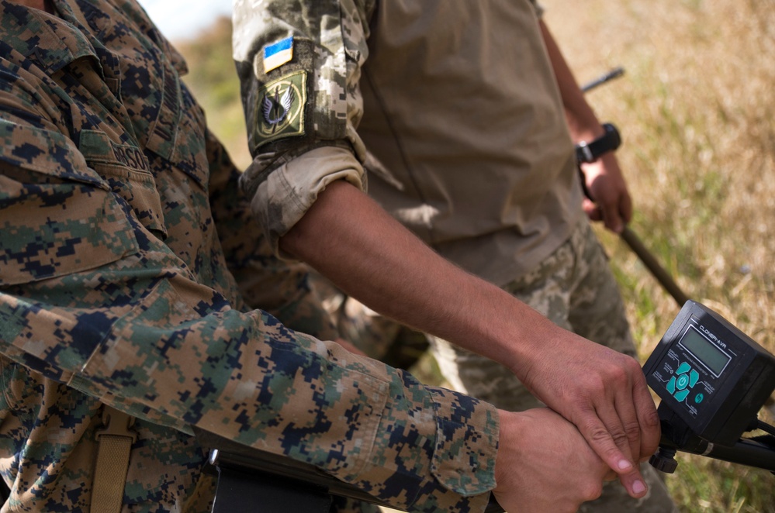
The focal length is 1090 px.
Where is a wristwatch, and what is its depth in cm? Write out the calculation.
Pixel: (598, 145)
Edges: (576, 160), (618, 132)
Apparent span = √((618 − 576)² + (160 − 132)²) = 50 px
Physical span ≈ 7.3 cm
Depth = focal length × physical span ÷ apparent span = 1090 × 7.3 ÷ 50 = 159.1 cm
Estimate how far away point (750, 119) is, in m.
2.185
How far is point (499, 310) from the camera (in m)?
1.096
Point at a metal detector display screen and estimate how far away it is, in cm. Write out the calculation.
Pixel: (705, 351)
Edges: (684, 333), (724, 368)
Apparent span = √((724 − 684)² + (368 − 333)²) = 53 px
Physical span ≈ 4.8 cm
Depth = focal length × physical span ÷ apparent span = 1090 × 4.8 ÷ 53 = 98.7 cm
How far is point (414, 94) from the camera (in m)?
1.244
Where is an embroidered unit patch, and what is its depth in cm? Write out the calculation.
Pixel: (281, 108)
Edges: (259, 146), (299, 70)
Apparent span = √((299 − 259)² + (146 − 70)²) = 86 px
Physical span ≈ 8.6 cm
Depth = focal length × physical span ÷ apparent span = 1090 × 8.6 ÷ 86 = 109.0 cm
